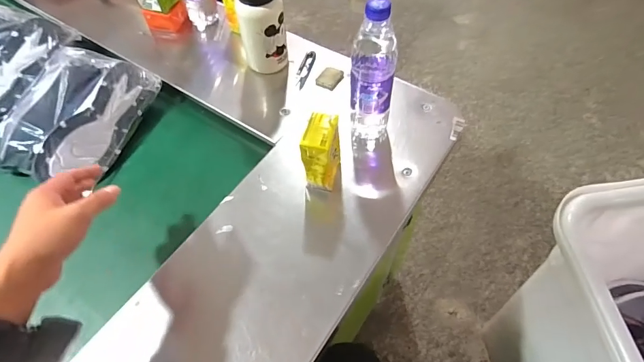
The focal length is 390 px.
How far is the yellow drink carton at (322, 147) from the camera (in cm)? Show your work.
Edges: (320, 112), (320, 189)
Actual size ≈ 11.2 cm
Size in pixels = 189 − 112 = 77 px
Depth = focal length × actual size / size in pixels = 390 × 11.2 / 77 = 56.7 cm
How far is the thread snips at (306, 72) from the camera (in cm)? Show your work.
Edges: (315, 52), (298, 86)
Actual size ≈ 7.2 cm
Size in pixels = √((315 − 298)² + (86 − 52)²) = 38 px
Depth = focal length × actual size / size in pixels = 390 × 7.2 / 38 = 73.9 cm
